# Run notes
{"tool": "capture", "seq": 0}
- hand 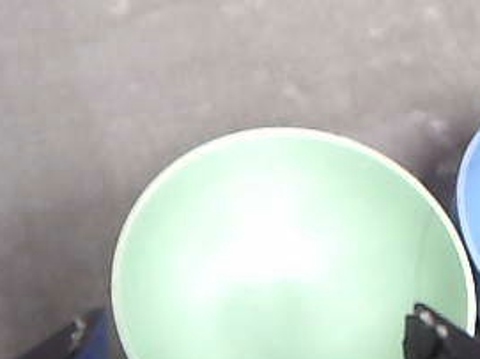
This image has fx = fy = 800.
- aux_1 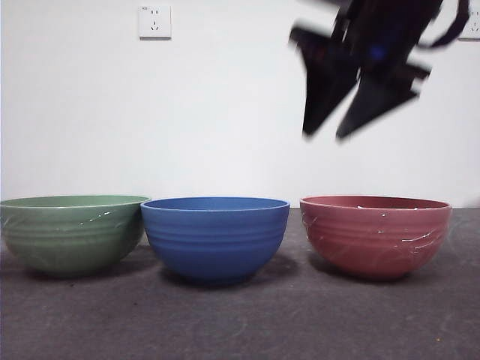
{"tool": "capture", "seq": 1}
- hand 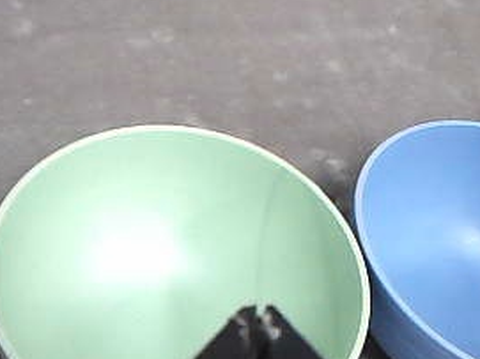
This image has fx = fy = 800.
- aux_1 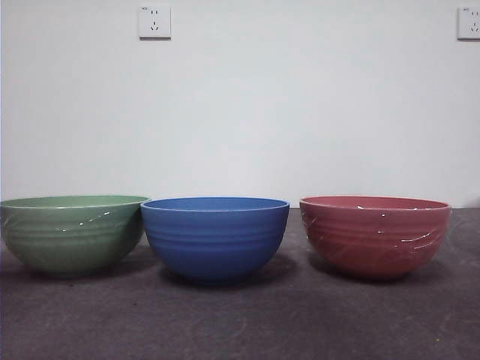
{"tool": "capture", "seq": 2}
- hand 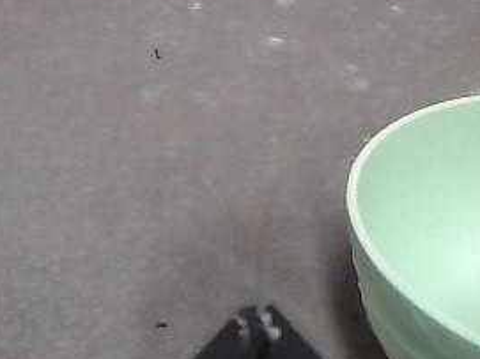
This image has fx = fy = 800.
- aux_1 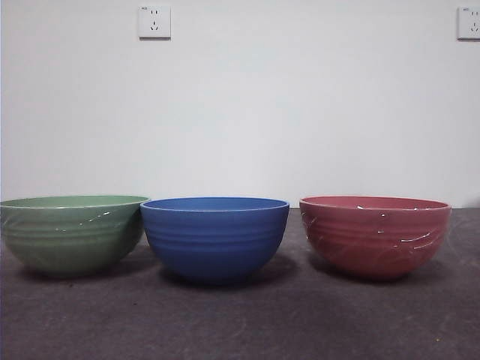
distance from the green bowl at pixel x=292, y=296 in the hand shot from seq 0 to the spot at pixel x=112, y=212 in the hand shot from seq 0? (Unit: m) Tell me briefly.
Around 0.11 metres, point to point.
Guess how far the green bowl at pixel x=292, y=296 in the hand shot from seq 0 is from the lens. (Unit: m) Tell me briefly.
It's roughly 0.40 metres from the lens.
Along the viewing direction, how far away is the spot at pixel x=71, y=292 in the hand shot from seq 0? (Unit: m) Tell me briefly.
Close to 0.41 metres.
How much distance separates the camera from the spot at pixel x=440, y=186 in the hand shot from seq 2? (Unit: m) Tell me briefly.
0.30 metres, roughly.
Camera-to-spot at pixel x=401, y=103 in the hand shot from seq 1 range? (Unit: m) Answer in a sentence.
The spot at pixel x=401, y=103 in the hand shot from seq 1 sits about 0.52 metres away.
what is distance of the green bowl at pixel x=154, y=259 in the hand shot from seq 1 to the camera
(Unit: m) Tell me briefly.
Estimated at 0.39 metres.
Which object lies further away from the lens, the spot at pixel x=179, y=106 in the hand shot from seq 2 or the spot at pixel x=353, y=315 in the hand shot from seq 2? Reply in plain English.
The spot at pixel x=179, y=106 in the hand shot from seq 2, I'd say.
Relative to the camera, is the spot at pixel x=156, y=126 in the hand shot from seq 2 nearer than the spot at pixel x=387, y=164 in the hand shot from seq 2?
Nope.
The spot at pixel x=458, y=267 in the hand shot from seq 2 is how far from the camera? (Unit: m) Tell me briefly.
0.30 metres from the camera.
